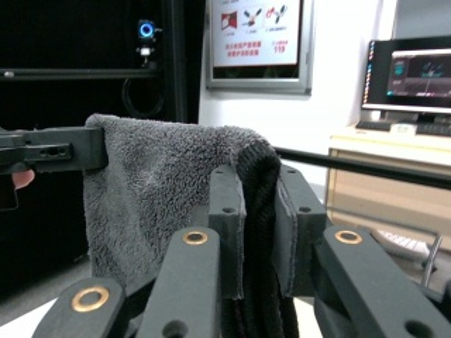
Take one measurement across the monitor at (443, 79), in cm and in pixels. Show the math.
Physical span ≈ 35.5 cm
Opposite edges: (441, 37), (446, 114)
Apparent span = √((446 - 441)² + (114 - 37)²) = 77 px
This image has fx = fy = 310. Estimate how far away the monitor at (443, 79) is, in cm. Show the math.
Depth = focal length × physical span / apparent span = 310 × 35.5 / 77 = 142.9 cm
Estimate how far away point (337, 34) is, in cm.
137.3
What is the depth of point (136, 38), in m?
1.455
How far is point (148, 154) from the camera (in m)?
0.155
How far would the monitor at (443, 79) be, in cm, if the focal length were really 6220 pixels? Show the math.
Depth = focal length × physical span / apparent span = 6220 × 35.5 / 77 = 2867.7 cm
